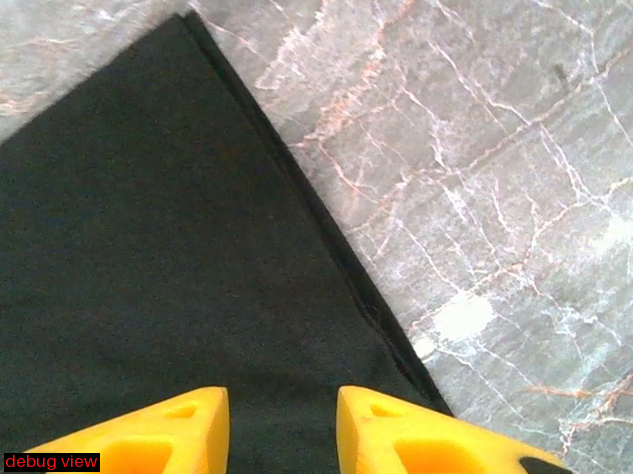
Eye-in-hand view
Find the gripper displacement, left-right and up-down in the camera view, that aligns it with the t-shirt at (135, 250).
4.6 cm left; 0.4 cm up.

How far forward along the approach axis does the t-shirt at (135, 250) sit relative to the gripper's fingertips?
5.9 cm.

